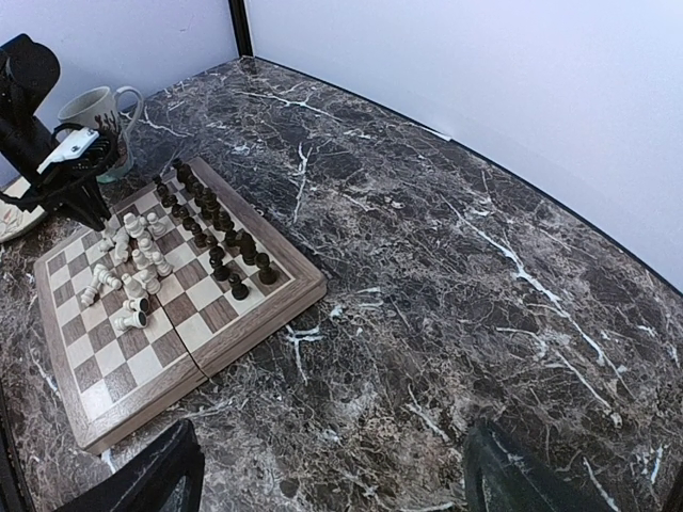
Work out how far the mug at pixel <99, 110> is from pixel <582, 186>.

0.691 m

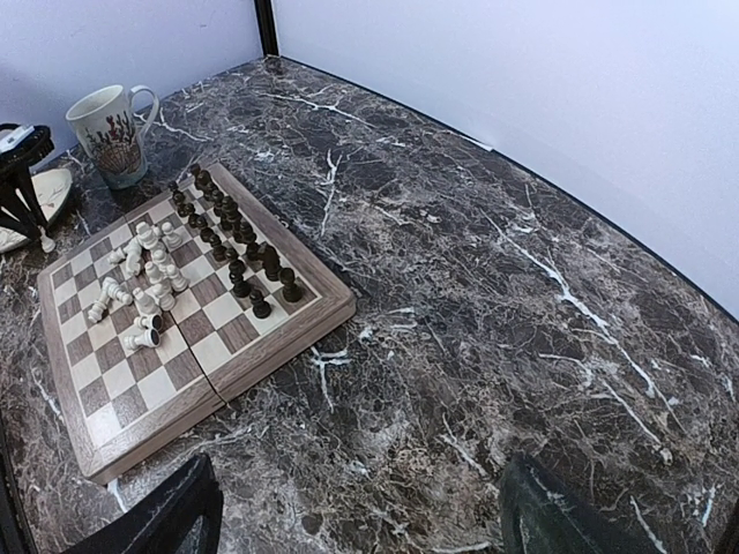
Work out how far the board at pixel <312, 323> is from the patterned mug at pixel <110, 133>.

0.400 m

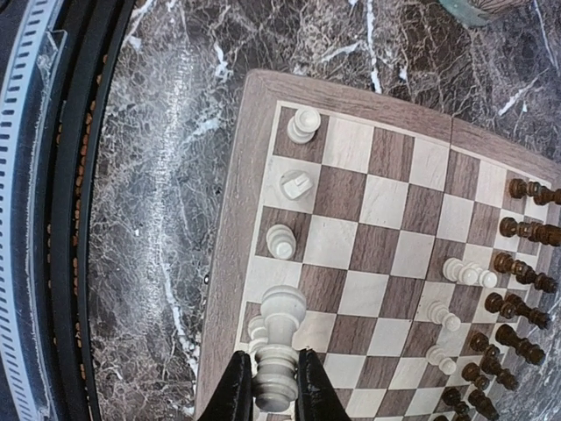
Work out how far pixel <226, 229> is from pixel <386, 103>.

0.129 m

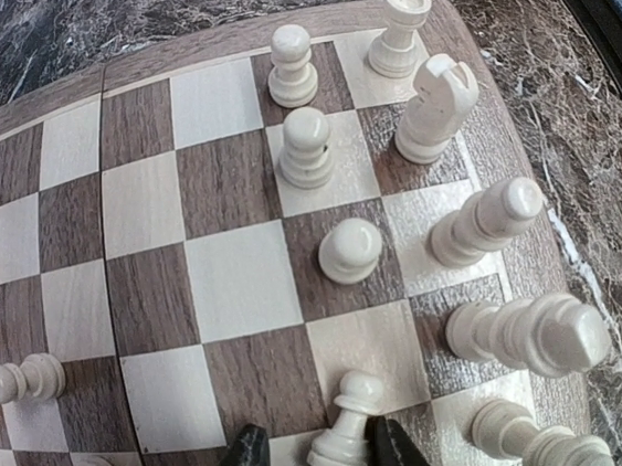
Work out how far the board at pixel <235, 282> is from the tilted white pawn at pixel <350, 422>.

0.050 m

